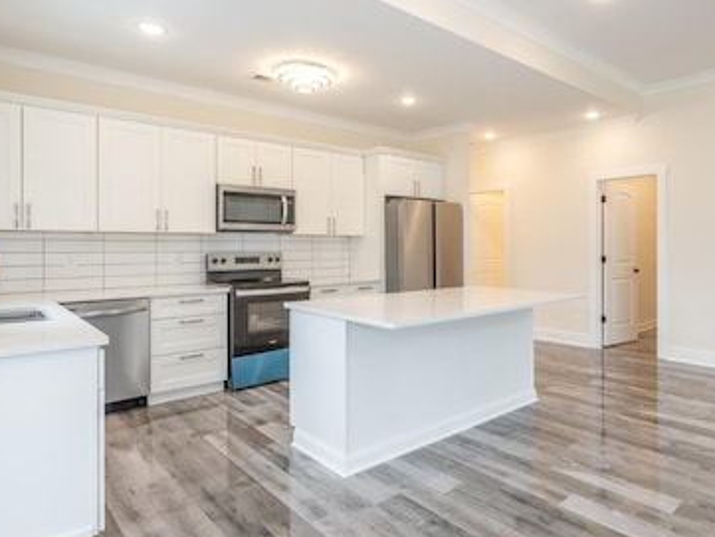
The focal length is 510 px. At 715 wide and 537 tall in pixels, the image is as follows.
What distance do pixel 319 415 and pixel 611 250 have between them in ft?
14.2

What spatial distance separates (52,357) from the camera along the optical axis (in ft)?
6.82

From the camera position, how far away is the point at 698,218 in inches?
186

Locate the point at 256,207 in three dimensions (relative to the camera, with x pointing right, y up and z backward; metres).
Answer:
(-0.87, 0.57, -4.79)

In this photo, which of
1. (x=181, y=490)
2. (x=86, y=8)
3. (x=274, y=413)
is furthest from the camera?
(x=274, y=413)

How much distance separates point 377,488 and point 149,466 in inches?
51.0

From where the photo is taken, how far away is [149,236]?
15.2 ft

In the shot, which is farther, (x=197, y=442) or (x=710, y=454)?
(x=197, y=442)

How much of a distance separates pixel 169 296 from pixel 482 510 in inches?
113

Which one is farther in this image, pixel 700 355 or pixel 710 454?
pixel 700 355

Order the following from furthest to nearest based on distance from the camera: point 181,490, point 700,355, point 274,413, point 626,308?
1. point 626,308
2. point 700,355
3. point 274,413
4. point 181,490

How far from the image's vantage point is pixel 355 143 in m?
6.02

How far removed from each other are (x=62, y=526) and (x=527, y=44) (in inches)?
154

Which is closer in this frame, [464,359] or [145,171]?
[464,359]

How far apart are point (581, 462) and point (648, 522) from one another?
0.62m

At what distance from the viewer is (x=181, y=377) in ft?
14.1

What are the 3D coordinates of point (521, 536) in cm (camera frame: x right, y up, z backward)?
(70, -112, -213)

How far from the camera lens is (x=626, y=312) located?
19.8 ft

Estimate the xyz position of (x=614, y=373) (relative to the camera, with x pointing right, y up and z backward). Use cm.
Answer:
(245, -99, -462)

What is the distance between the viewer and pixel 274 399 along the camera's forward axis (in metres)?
4.23

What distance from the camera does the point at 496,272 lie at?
7.23 metres

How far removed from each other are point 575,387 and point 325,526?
2765mm

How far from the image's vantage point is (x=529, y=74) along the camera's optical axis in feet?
12.9
